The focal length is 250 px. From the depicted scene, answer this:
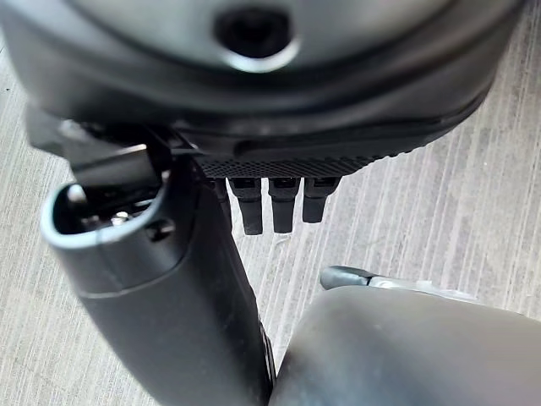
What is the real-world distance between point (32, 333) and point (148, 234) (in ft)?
3.169

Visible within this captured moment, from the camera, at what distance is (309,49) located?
0.047m

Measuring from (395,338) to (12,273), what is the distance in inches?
41.36

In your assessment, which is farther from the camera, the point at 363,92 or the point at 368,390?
the point at 368,390

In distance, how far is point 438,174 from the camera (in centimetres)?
56.1

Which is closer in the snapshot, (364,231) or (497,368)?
(497,368)

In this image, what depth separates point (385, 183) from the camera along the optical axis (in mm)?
581

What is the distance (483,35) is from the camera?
0.146 feet

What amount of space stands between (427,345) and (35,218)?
1.013m

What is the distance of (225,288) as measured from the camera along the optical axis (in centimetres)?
6.6

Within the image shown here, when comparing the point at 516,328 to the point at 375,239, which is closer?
the point at 516,328

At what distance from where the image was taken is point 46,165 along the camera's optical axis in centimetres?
79.0

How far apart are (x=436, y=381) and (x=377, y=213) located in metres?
0.537

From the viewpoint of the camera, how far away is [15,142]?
84.0cm

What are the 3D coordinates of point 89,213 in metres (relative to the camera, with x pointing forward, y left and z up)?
(0.058, 0.041, 0.000)

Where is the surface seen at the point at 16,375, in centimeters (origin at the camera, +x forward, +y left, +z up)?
(69.3, 70.3, -45.2)

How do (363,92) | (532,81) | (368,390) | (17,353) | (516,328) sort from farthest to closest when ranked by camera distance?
(17,353) → (532,81) → (516,328) → (368,390) → (363,92)

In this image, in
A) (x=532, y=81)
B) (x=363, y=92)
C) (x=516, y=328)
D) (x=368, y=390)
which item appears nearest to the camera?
(x=363, y=92)

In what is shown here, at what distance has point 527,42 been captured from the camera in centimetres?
54.4

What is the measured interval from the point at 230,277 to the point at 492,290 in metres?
0.659

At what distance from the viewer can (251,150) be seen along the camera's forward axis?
6.8 cm

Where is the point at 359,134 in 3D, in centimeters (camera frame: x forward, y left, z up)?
(6.2, -2.2, 1.9)

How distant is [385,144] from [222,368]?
0.239ft
